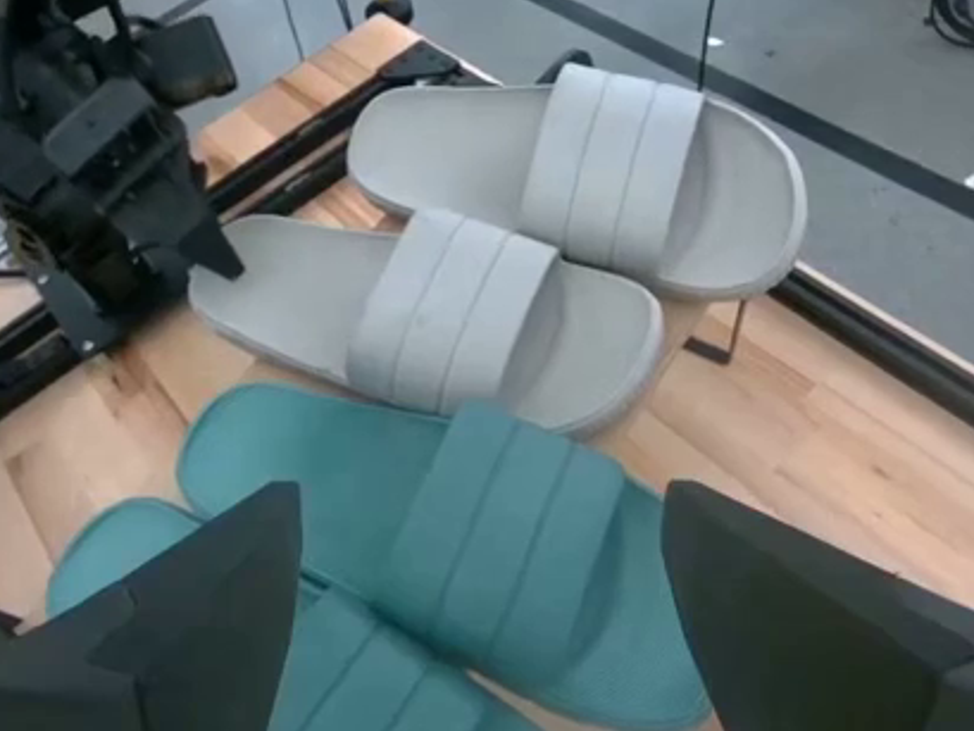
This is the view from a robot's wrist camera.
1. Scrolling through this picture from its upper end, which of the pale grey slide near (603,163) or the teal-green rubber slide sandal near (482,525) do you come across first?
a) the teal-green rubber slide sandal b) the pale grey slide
b)
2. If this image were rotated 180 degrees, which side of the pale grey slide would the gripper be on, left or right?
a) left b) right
b)
